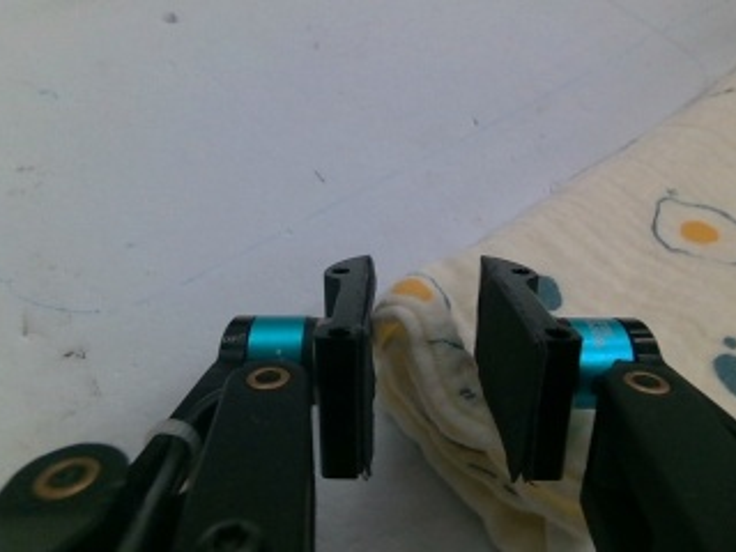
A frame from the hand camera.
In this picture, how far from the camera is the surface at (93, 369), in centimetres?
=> 12.0 centimetres.
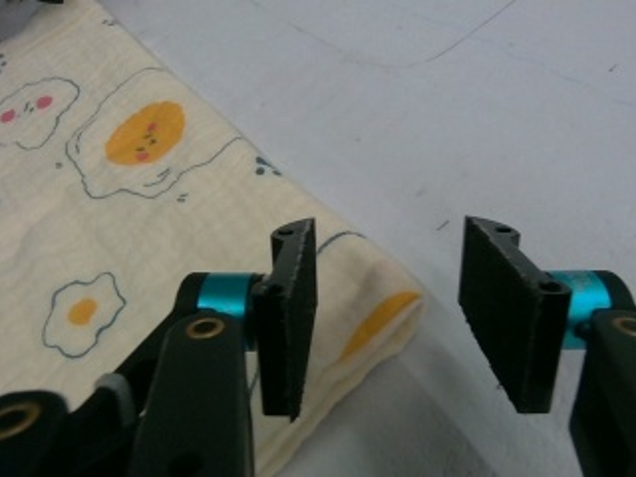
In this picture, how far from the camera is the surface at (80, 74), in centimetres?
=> 23.5 centimetres.
